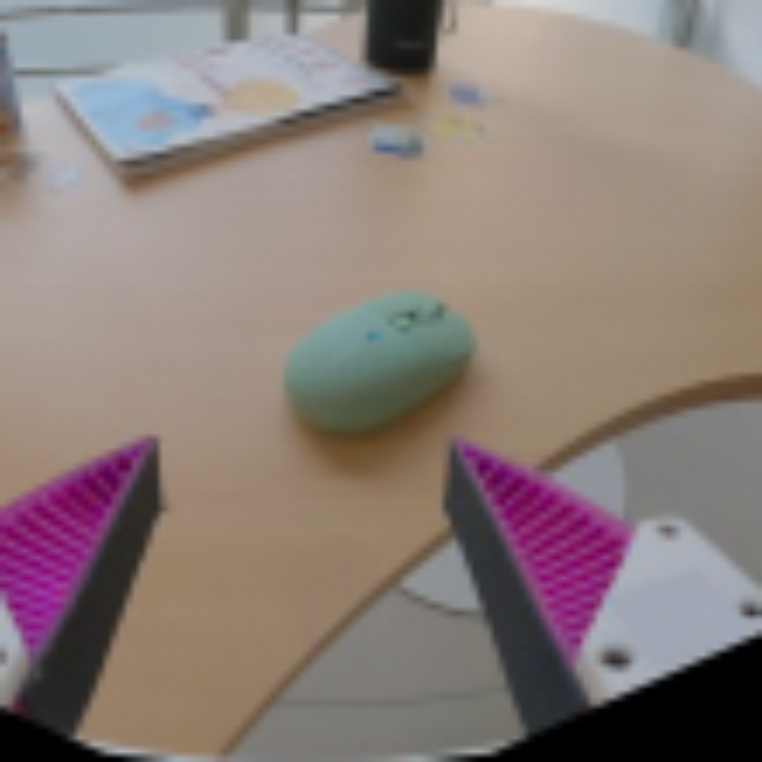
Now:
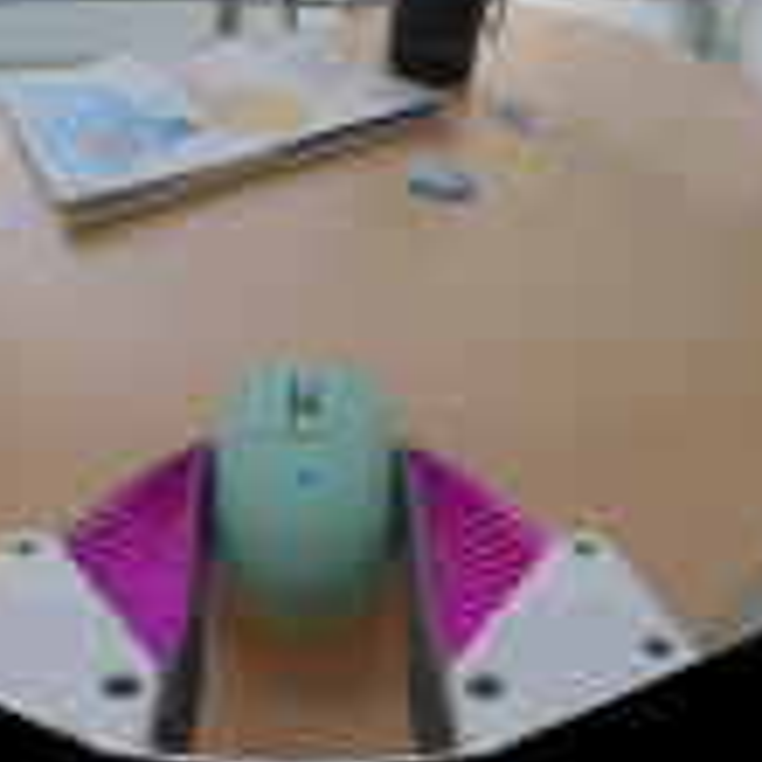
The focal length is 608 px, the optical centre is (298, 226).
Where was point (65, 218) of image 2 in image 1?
[122, 172]
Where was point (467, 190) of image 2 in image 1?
[417, 148]
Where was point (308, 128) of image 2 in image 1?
[295, 108]
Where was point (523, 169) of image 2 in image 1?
[466, 134]
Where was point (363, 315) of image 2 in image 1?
[334, 227]
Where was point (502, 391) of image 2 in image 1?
[429, 272]
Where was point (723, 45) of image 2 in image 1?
[705, 31]
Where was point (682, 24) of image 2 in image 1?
[666, 13]
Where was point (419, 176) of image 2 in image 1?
[381, 139]
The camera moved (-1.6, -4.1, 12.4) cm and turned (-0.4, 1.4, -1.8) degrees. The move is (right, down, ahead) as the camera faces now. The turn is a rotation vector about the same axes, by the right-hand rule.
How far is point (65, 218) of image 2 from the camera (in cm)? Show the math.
Same point in image 1: (122, 172)
Lens distortion: too large to triangulate
Estimated depth ≈ 30.4 cm
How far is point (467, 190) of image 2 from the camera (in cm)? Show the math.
Same point in image 1: (417, 148)
Lens distortion: small
Corrected for the turn = (417, 148) rotated by (0.4, -1.4, 1.8) degrees = (404, 148)
Disparity in x = 404 - 467 = -63 px
Pixels from centre = 404 - 298 = 106 px
Depth = (focal length × move right - pixels from centre × move ahead) / disparity = (608 × (-1.6) - 106 × 12.4) / (-63) = (-972.8 - 1314.4) / (-63) = -2287.2 / (-63) = 36.3 cm
